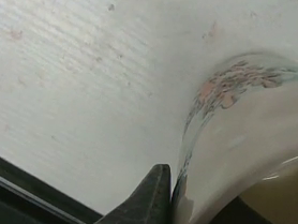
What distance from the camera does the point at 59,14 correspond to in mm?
219

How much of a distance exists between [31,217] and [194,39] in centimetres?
14.4

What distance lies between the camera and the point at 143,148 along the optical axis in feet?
0.788

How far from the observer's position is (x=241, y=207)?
0.328ft

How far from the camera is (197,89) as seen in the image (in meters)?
0.226

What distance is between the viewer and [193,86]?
0.226 m

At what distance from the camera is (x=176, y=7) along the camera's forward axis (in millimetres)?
213

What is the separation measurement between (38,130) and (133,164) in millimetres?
56

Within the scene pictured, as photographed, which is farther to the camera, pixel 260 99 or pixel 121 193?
pixel 121 193

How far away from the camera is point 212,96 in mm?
185

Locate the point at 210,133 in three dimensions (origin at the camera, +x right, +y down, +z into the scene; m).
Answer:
(0.022, 0.007, 0.146)

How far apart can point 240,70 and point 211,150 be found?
3.06 inches

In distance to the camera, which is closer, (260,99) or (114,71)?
(260,99)

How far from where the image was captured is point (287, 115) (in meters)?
0.122

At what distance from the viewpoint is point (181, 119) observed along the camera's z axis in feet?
0.761

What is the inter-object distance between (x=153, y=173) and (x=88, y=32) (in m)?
0.113

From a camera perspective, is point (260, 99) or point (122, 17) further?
point (122, 17)

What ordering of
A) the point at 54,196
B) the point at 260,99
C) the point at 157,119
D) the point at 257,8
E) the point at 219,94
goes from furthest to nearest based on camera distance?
1. the point at 54,196
2. the point at 157,119
3. the point at 257,8
4. the point at 219,94
5. the point at 260,99

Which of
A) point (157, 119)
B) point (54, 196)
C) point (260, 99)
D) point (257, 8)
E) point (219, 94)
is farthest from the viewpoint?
point (54, 196)

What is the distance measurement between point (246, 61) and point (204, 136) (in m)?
0.072

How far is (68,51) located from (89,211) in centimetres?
9.7

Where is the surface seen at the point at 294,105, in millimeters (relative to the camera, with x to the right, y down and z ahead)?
(45, -2, 128)

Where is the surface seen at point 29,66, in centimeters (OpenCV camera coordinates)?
(-6.2, -2.3, 23.0)
